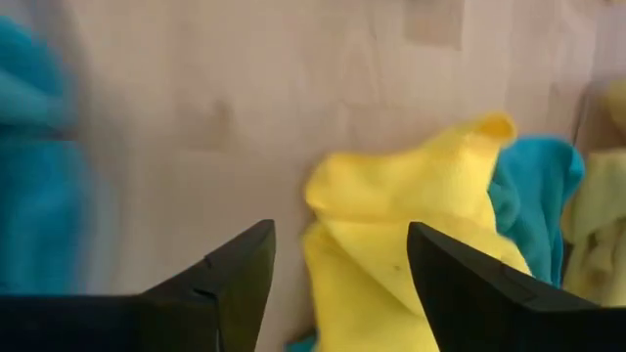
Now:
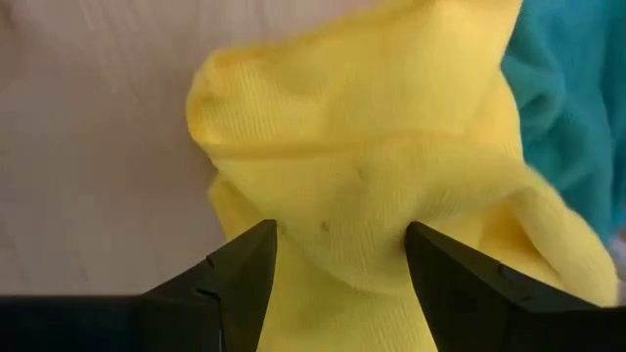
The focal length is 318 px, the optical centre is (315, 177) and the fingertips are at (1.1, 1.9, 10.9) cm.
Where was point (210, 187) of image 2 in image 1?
[307, 234]
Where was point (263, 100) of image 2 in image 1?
[355, 186]
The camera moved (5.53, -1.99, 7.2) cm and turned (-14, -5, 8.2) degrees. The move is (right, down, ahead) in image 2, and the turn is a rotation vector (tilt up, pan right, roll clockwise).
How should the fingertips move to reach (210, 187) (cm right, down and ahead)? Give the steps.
Same point in image 1: (307, 234)
Lens distortion: small
With the camera's turn undone = (307, 234) rotated by (14, 5, -8.2) degrees = (337, 154)
Shift in x = 337 − 210 = 127 px
Pixels from centre = 337 − 315 = 22 px
Depth = (focal length × move right − pixels from centre × move ahead) / shift = (318 × 5.53 − 22 × 7.2) / 127 = (1758.54 − 158.4) / 127 = 1600.14 / 127 = 12.6 cm
Right of the camera = (x − centre x) × depth / focal length = (210 − 315) × 12.6 / 318 = -4.2 cm
Down from the camera = (y − centre y) × depth / focal length = (187 − 177) × 12.6 / 318 = 0.4 cm
Offset = (right, down, depth) − fingertips = (-4.2, 0.4, 12.6) − (1.1, 1.9, 10.9) = (-5.3, -1.5, 1.7) cm
Between the fingers? no
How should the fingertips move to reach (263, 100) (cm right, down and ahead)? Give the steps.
Same point in image 1: (355, 186)
Lens distortion: small
With the camera's turn undone = (355, 186) rotated by (14, 5, -8.2) degrees = (380, 99)
Shift in x = 380 − 263 = 117 px
Pixels from centre = 380 − 315 = 65 px
Depth = (focal length × move right − pixels from centre × move ahead) / shift = (318 × 5.53 − 65 × 7.2) / 117 = (1758.54 − 468) / 117 = 1290.54 / 117 = 11.0 cm
Right of the camera = (x − centre x) × depth / focal length = (263 − 315) × 11.0 / 318 = -1.8 cm
Down from the camera = (y − centre y) × depth / focal length = (100 − 177) × 11.0 / 318 = -2.7 cm
Offset = (right, down, depth) − fingertips = (-1.8, -2.7, 11.0) − (1.1, 1.9, 10.9) = (-2.9, -4.6, 0.1) cm
Between the fingers? no
